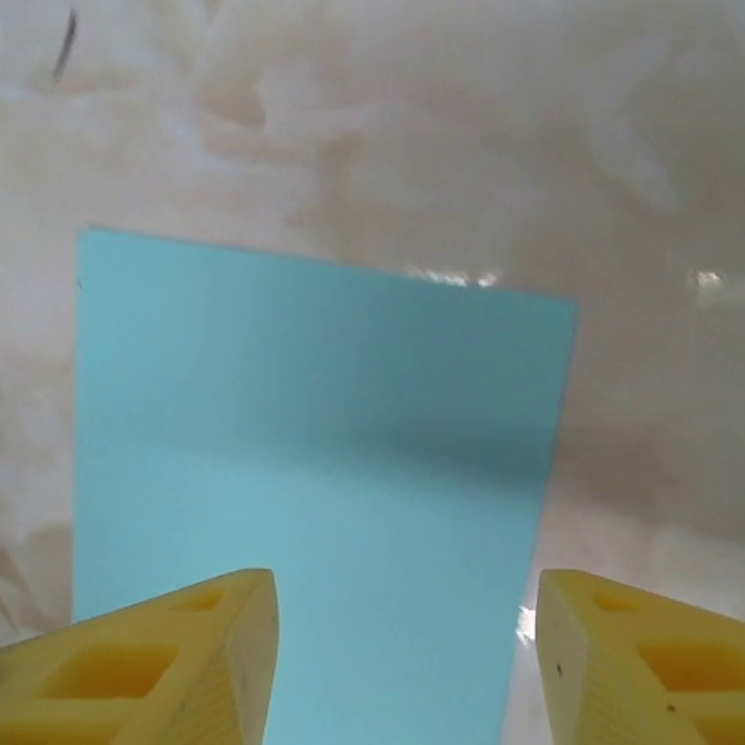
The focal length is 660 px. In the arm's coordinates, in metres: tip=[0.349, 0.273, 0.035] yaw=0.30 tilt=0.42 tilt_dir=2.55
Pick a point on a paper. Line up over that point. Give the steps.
Paper: pixel (335, 428)
Where the gripper would land: (446, 530)
Offset right in the image ≈ -0.021 m
Offset up in the image ≈ 0.018 m
Image right, in the arm's axes = (cos(yaw), sin(yaw)) = (cos(0.30), sin(0.30)) = (0.955, 0.296)
Image up, in the arm's axes = (-sin(yaw), cos(yaw)) = (-0.296, 0.955)
Move = offset right * image right + offset up * image up = -0.021 * (0.955, 0.296) + 0.018 * (-0.296, 0.955) = (-0.025, 0.011) m
New position = tip + move = (0.349, 0.273) + (-0.025, 0.011) = (0.324, 0.284) m
Length of the move = sqrt((-0.025)^2 + 0.011^2) = 0.027 m
Lined up before the move (within 0.02 m)? 0.027 >= 0.02, so no
